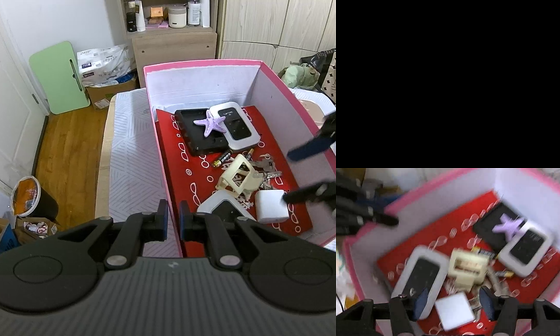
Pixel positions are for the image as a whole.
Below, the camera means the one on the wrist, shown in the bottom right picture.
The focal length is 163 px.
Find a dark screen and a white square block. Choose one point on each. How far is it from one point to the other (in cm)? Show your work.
Dark screen: at (421, 277), depth ≈ 23.3 cm
White square block: at (454, 311), depth ≈ 20.7 cm
Difference across the image ≈ 6.4 cm
Depth difference = 23.3 - 20.7 = 2.6 cm
Straight-line distance = √(difference across the image² + depth difference²) = √(6.4² + 2.6²) = 6.9 cm
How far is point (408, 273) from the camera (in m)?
0.233
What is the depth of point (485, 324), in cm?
20.4
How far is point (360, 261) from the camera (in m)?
0.200
